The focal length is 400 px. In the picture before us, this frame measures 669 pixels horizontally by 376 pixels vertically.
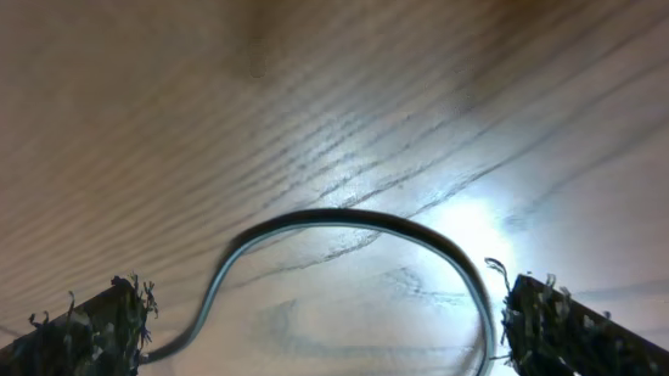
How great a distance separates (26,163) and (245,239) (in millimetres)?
109

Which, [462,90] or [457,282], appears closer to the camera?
[462,90]

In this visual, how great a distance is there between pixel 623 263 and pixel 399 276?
0.262ft

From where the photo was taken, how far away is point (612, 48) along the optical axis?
0.11 m

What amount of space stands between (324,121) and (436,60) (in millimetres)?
42

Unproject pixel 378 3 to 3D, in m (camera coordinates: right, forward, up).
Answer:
(0.013, 0.116, 0.055)

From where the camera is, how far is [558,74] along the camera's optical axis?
0.386 feet

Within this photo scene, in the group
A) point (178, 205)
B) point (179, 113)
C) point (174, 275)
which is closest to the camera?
point (179, 113)

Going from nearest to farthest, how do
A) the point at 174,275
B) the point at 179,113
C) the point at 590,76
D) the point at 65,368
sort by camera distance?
the point at 65,368 < the point at 590,76 < the point at 179,113 < the point at 174,275

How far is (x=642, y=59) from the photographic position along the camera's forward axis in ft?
0.37

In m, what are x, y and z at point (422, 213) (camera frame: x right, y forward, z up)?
(0.033, 0.150, -0.009)

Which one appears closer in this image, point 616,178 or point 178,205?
point 616,178

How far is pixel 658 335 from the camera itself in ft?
0.52

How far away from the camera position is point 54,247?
0.657 ft

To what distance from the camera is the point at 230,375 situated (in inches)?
8.99

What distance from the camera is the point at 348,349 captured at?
197 mm

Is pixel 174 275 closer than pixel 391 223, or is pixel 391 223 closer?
pixel 391 223

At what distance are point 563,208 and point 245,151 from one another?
116mm

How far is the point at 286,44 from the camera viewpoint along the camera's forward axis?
126 millimetres

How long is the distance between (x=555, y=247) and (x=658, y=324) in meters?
0.05

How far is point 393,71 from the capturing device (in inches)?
4.94

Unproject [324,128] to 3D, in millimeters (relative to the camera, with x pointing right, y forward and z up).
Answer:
(-4, 140, 21)

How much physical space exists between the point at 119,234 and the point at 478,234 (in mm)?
161
